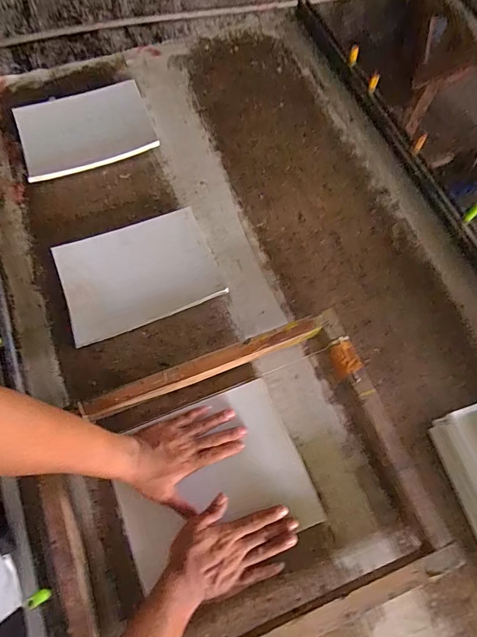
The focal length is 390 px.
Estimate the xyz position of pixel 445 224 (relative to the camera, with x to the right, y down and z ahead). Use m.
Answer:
(0.388, -0.172, 0.730)

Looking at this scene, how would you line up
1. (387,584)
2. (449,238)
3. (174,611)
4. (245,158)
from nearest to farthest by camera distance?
(174,611), (387,584), (449,238), (245,158)

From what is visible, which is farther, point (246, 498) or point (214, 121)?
point (214, 121)

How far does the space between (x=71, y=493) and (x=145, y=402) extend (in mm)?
163

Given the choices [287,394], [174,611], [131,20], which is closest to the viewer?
[174,611]

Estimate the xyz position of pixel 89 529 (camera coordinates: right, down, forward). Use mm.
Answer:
(-210, 299, 530)

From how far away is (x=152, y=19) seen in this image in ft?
4.82

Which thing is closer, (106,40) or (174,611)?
(174,611)

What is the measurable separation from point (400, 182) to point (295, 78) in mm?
353

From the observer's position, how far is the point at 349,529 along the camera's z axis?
0.54 m

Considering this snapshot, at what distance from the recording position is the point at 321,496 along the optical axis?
56.5 cm

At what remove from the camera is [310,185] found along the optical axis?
79.0cm

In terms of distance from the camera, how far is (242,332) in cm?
67.9

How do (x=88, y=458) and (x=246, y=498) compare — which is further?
(x=246, y=498)

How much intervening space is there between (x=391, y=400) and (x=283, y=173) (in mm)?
491

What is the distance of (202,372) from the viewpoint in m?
0.60

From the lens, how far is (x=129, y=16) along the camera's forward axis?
1439mm

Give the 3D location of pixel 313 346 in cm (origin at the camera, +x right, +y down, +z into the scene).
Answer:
(12.7, 5.0, 65.1)

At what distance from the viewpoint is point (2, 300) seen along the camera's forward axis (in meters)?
0.66

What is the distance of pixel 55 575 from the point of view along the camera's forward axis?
0.48m

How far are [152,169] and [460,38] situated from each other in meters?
0.92

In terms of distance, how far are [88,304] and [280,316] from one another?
1.108ft

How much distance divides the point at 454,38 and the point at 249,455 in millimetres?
1210
